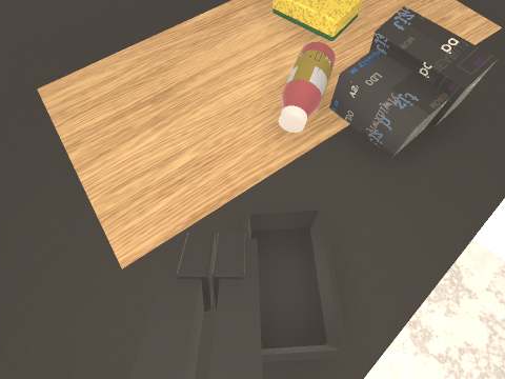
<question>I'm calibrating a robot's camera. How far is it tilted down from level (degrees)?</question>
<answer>Approximately 65 deg.</answer>
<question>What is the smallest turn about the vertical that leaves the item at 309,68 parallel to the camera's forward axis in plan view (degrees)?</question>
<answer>Approximately 25 deg.</answer>
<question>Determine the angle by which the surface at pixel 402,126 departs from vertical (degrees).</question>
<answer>Approximately 1 deg.</answer>
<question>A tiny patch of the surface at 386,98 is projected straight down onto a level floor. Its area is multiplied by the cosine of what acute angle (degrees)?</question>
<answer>Approximately 1 deg.</answer>
